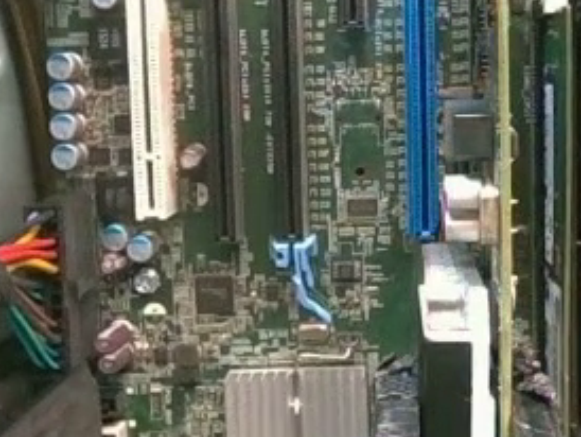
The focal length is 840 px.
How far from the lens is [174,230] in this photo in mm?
272

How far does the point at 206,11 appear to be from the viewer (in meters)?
0.254

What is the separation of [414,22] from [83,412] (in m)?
0.146

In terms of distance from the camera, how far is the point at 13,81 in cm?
26.3

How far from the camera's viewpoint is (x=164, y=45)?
0.255m

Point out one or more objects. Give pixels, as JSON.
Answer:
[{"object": "gpu", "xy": [465, 323]}]

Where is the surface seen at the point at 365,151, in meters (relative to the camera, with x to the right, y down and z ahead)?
(0.024, -0.021, 0.261)

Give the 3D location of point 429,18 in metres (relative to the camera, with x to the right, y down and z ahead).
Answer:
(0.042, -0.060, 0.245)

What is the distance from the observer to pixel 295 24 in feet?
0.829

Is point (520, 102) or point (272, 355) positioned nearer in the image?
point (520, 102)

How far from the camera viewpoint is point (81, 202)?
263 millimetres

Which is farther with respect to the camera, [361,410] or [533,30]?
[361,410]

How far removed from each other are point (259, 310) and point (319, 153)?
5.4 centimetres

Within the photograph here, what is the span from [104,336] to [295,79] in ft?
0.320

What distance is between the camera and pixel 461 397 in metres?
0.127

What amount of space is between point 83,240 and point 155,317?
35 mm

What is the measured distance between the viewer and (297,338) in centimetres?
27.4
